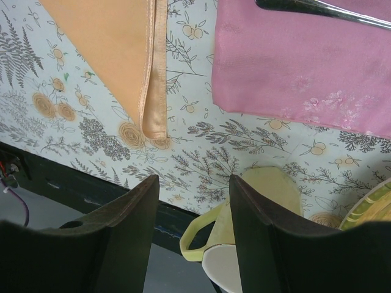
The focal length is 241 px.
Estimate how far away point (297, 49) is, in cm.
18.6
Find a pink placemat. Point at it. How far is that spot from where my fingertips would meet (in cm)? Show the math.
Where the fingertips would meet: at (193, 179), depth ≈ 14.9 cm
Pink placemat: at (305, 67), depth ≈ 19.0 cm
Forward = object depth - fingertip depth = 19.0 - 14.9 = 4.1 cm
Right of the fingertips ≈ 8.9 cm
Down from the fingertips ≈ -8.4 cm
Total distance = √(forward² + right² + down²) = √(4.1² + 8.9² + (-8.4)²) = 12.9 cm
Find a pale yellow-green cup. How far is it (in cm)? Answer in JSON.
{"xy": [269, 185], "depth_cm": 22.9}
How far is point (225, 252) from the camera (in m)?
0.19
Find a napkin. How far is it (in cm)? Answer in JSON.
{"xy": [110, 43], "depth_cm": 24.3}
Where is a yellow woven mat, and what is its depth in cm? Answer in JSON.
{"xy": [368, 208], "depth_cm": 21.1}
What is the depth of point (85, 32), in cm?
24.9
